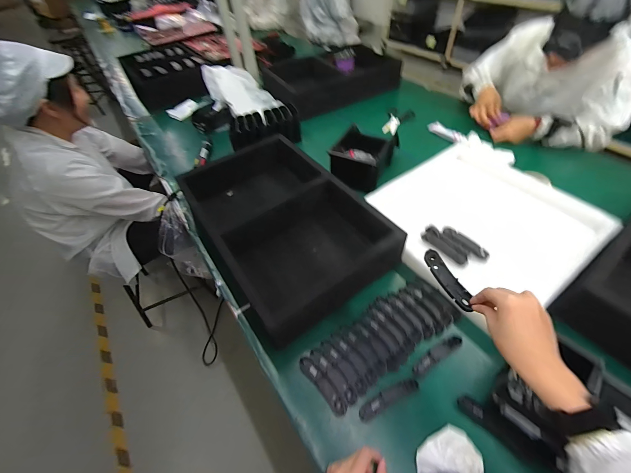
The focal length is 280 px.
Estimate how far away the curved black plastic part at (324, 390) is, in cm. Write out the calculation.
Endpoints: (301, 357), (345, 413)
True size ≈ 13.7 cm
Apparent size = √((345 − 301)² + (413 − 357)²) = 71 px
Depth = focal length × true size ÷ apparent size = 280 × 13.7 ÷ 71 = 54.0 cm
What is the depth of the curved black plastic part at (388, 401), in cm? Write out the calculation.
Endpoints: (359, 417), (416, 380)
True size ≈ 12.4 cm
Apparent size = √((416 − 359)² + (417 − 380)²) = 68 px
Depth = focal length × true size ÷ apparent size = 280 × 12.4 ÷ 68 = 51.1 cm
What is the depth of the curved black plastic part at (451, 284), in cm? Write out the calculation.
Endpoints: (425, 251), (473, 311)
True size ≈ 13.4 cm
Apparent size = √((473 − 425)² + (311 − 251)²) = 77 px
Depth = focal length × true size ÷ apparent size = 280 × 13.4 ÷ 77 = 48.7 cm
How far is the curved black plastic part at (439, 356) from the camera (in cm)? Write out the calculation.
Endpoints: (412, 374), (460, 336)
True size ≈ 12.0 cm
Apparent size = √((460 − 412)² + (374 − 336)²) = 61 px
Depth = focal length × true size ÷ apparent size = 280 × 12.0 ÷ 61 = 55.1 cm
